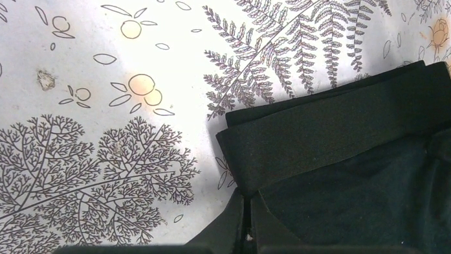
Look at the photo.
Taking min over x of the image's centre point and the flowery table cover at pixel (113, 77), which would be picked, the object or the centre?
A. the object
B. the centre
A.
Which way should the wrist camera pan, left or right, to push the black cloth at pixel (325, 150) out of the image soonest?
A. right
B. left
B.
